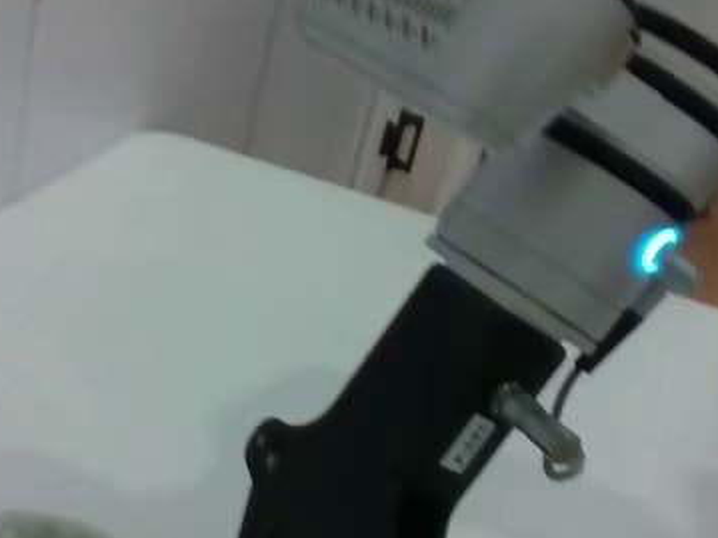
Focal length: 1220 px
Q1. distance from camera to the point at (1, 503)? Tell me briefly.
A1. The point at (1, 503) is at a depth of 43.1cm.

Q2. distance from camera to the point at (161, 97)? Tell me briefly.
A2. The point at (161, 97) is at a depth of 82.0cm.

Q3. distance from camera to the point at (629, 407)? Tell me briefly.
A3. The point at (629, 407) is at a depth of 61.1cm.

Q4. distance from camera to the point at (313, 237)? Tell me briefly.
A4. The point at (313, 237) is at a depth of 71.6cm.

Q5. distance from camera to the point at (413, 231)? Tell me briefly.
A5. The point at (413, 231) is at a depth of 75.8cm.

Q6. distance from camera to the point at (145, 369)? Tell me briefly.
A6. The point at (145, 369) is at a depth of 53.8cm.

Q7. What is the depth value of the point at (225, 399)? Answer in a sentence.
A7. From the look of it, the point at (225, 399) is 53.2cm from the camera.

